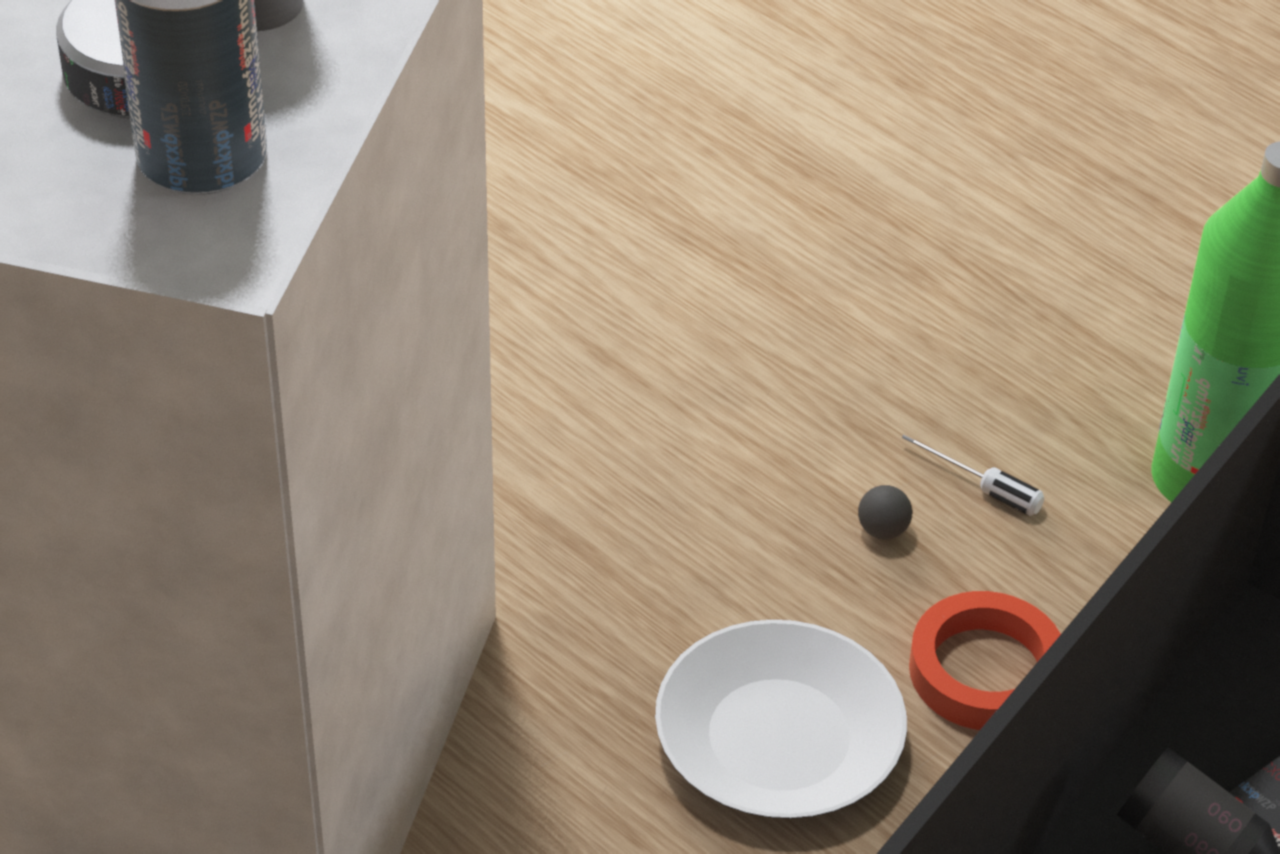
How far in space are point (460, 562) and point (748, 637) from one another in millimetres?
230

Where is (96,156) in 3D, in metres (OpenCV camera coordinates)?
(-0.275, -0.137, 1.434)

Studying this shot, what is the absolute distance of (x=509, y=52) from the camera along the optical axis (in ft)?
8.060

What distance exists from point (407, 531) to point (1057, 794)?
18.61 inches

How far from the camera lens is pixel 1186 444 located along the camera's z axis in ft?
6.736

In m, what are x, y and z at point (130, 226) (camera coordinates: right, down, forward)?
(-0.251, -0.099, 1.397)

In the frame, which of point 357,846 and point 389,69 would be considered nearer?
point 389,69

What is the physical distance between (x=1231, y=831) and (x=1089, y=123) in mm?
814

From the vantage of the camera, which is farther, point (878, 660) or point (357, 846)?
point (878, 660)

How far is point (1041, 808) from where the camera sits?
1.832 m

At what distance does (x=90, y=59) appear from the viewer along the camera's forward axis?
1434mm

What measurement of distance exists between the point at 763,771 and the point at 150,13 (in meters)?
0.784

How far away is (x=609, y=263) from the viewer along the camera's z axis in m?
2.269

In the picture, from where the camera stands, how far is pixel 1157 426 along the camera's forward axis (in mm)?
2154

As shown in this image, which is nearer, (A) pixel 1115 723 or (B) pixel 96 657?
(B) pixel 96 657

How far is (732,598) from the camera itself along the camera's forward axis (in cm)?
202.4

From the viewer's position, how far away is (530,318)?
2223mm
